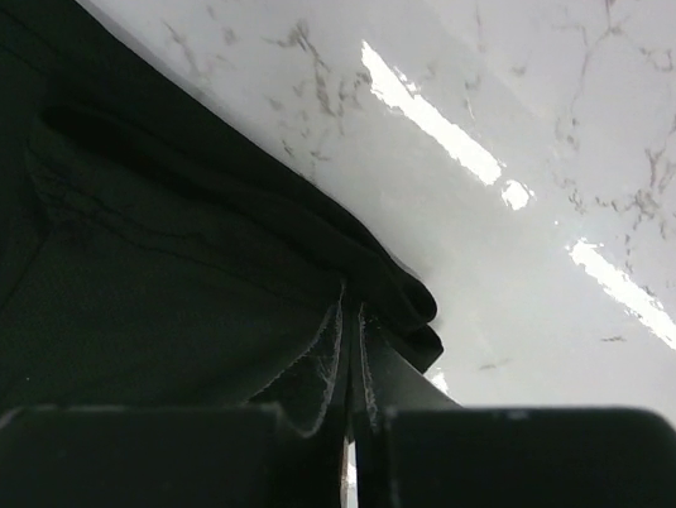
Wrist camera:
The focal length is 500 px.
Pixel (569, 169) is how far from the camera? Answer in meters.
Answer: Maybe 0.142 meters.
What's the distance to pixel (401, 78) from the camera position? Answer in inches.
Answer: Pixel (401, 78) sits about 5.0 inches away.
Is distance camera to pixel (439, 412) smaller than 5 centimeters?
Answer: yes
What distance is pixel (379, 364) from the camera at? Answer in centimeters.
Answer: Close to 9.7 centimeters.
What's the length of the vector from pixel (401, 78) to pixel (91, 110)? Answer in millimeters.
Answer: Around 82 millimeters.
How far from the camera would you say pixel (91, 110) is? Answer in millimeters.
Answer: The camera is 132 millimeters from pixel (91, 110).
